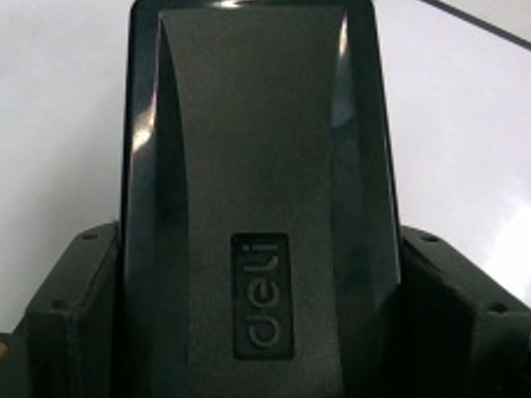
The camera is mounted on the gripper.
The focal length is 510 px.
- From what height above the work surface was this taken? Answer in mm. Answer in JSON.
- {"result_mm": 154}
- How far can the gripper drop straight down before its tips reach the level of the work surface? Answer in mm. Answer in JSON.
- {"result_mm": 46}
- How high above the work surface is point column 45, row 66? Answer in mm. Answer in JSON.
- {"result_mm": 0}
